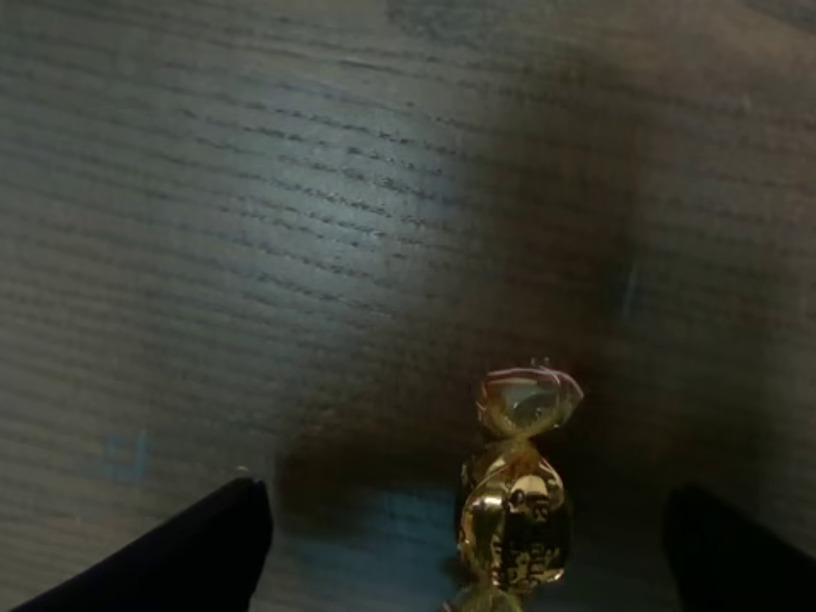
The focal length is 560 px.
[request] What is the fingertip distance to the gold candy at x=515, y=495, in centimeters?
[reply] 0.9 cm
